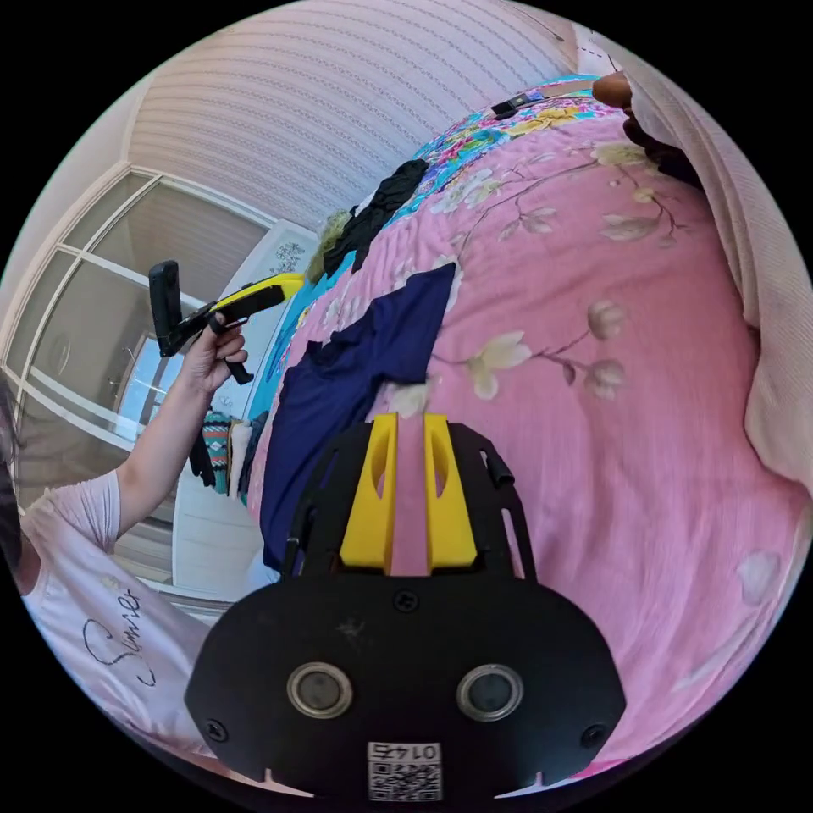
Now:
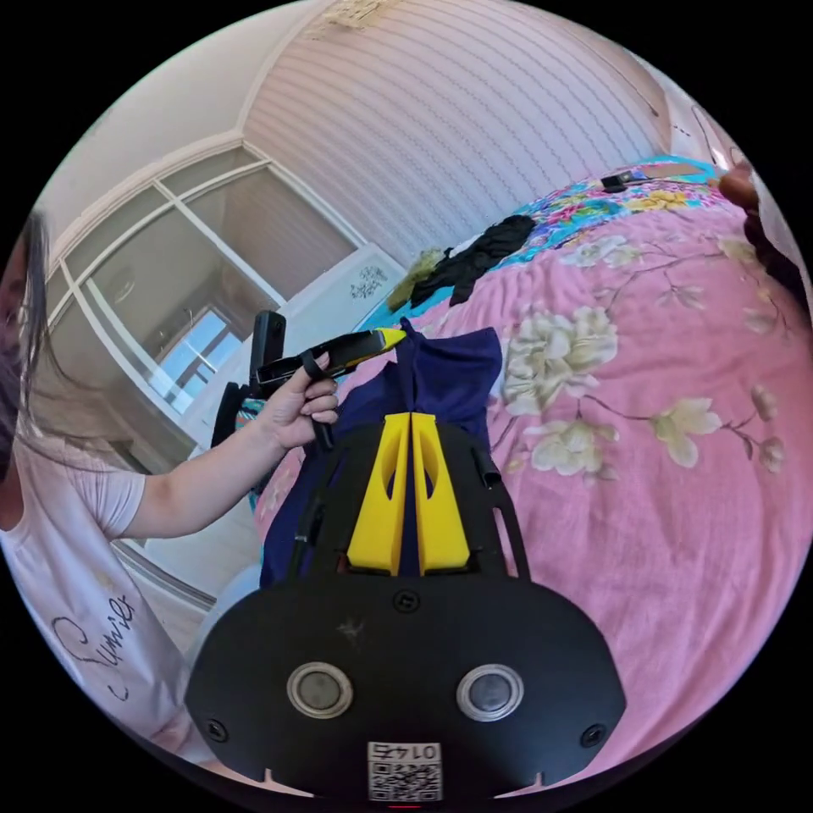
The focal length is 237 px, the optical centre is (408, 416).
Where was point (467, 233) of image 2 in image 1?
[372, 186]
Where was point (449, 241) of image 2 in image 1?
[355, 199]
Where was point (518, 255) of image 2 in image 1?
[407, 206]
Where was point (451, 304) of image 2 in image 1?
[353, 271]
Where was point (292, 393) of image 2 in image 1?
moved
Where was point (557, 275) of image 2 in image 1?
[425, 227]
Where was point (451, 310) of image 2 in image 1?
[352, 278]
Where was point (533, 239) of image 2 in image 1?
[422, 184]
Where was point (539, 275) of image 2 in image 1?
[413, 229]
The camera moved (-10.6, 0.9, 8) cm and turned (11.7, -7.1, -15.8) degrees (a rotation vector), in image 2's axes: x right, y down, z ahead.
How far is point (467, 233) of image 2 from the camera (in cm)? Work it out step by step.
Same point in image 1: (372, 186)
Lens distortion: too large to triangulate
Depth by eye ≈ 151.8 cm
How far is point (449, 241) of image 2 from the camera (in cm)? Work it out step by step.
Same point in image 1: (355, 199)
Lens distortion: too large to triangulate
Depth by eye ≈ 164.4 cm
